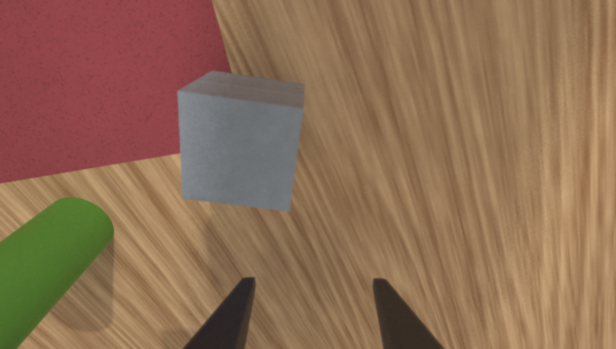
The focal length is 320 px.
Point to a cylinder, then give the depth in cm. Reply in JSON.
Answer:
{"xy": [46, 262], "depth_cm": 12.0}

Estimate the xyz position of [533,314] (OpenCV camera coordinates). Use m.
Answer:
(0.131, 0.081, 0.184)

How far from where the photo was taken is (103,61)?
121mm

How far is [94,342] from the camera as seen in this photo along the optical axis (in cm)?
19.7

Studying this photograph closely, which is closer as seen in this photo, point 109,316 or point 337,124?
point 337,124

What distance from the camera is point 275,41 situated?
0.387 ft

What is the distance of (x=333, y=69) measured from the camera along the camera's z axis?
122 millimetres

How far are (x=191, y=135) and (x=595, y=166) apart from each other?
0.558 feet

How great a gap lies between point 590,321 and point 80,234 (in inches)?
10.91

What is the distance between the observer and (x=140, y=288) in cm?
17.5

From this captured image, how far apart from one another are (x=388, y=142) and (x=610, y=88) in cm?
8.9

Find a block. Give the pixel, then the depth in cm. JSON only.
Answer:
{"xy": [240, 139], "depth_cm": 9.7}

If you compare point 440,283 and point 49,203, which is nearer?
point 49,203

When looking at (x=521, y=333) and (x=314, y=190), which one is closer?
(x=314, y=190)

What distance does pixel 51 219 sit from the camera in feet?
0.438

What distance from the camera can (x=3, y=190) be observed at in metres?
0.147

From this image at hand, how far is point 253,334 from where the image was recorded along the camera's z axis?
7.59 inches

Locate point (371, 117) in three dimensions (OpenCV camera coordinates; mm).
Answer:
(26, -24, 131)

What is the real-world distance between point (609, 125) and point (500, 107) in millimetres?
48
